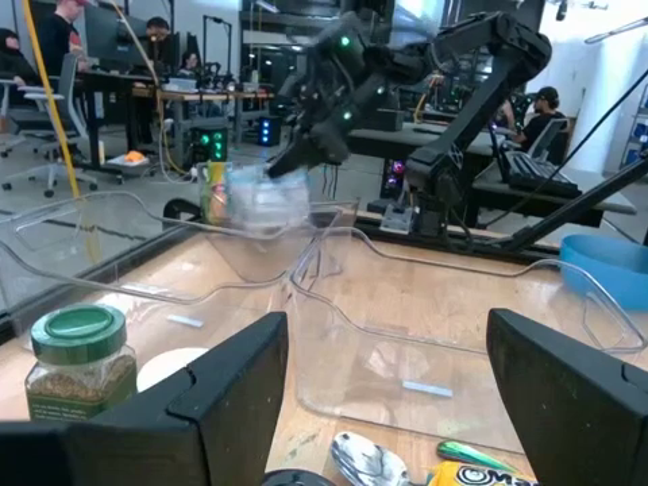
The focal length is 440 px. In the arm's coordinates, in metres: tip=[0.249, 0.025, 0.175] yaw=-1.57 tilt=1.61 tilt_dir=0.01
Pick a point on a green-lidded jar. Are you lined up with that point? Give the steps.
Green-lidded jar: at (80, 380)
Where the gripper would land if it went straight down: below the picture
Gap right in the picture ≈ -0.140 m
Gap up in the picture ≈ 0.098 m
Picture right, in the arm's axes = (cos(yaw), sin(yaw)) = (cos(-1.57), sin(-1.57)) = (0.001, -1.000)
Picture up, in the arm's axes = (-sin(yaw), cos(yaw)) = (1.000, 0.001)
Move = gap right * picture right + gap up * picture up = -0.140 * (0.001, -1.000) + 0.098 * (1.000, 0.001) = (0.098, 0.140) m
Target = tip + move = (0.249, 0.025) + (0.098, 0.140) = (0.347, 0.165) m
Distance to move = sqrt(0.098^2 + 0.140^2) = 0.171 m
Lined up (within 0.02 m)? 0.171 >= 0.02, so no
